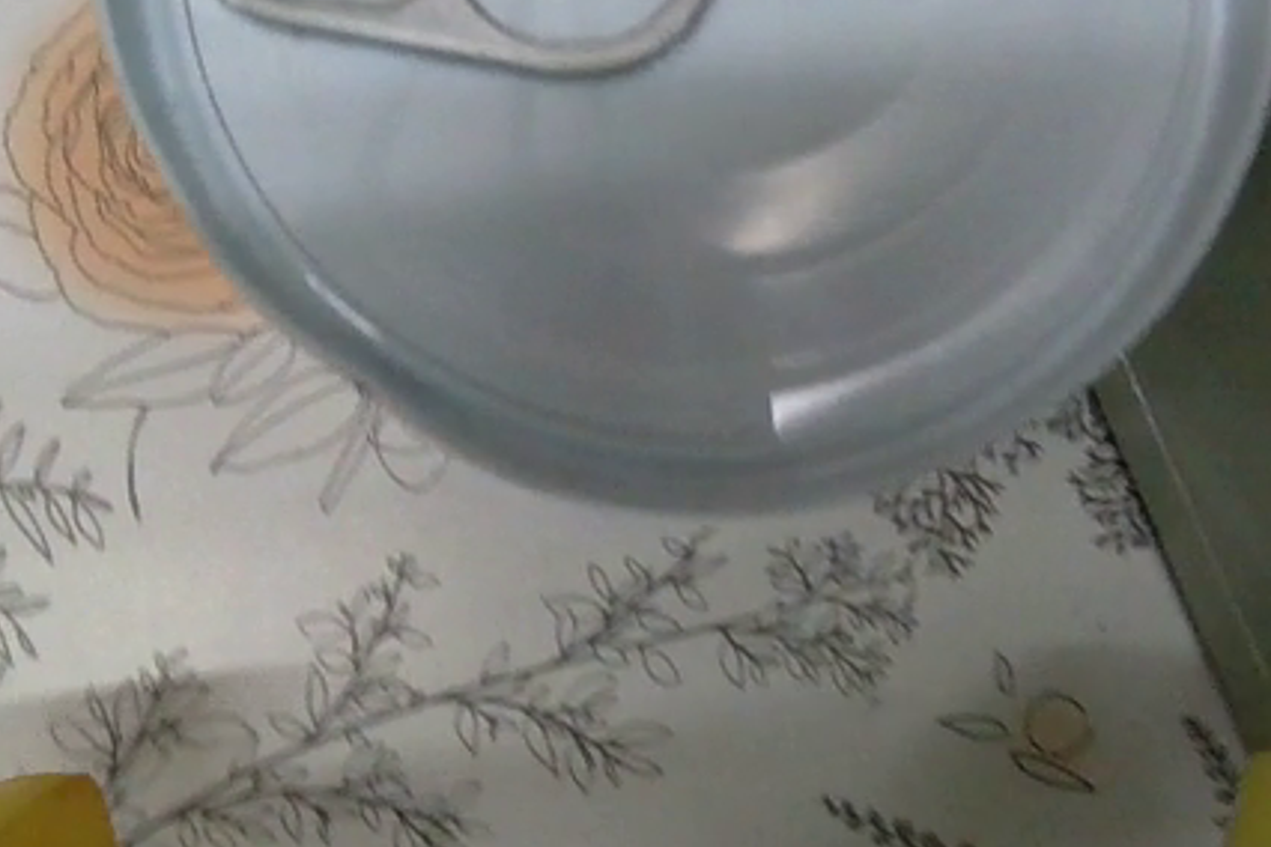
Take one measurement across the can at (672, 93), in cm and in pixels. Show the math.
True span ≈ 7.0 cm
Opposite edges: (126, 93), (1269, 93)
Span in the image = 1269 - 126 = 1143 px
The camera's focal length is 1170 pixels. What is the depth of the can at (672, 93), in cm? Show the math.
Distance from the camera = focal length * true span / span in the image = 1170 * 7.0 / 1143 = 7.2 cm
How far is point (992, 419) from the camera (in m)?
0.071
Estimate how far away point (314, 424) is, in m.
0.126
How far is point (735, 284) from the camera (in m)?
0.070
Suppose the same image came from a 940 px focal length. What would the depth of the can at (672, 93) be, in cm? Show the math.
Distance from the camera = focal length * true span / span in the image = 940 * 7.0 / 1143 = 5.8 cm
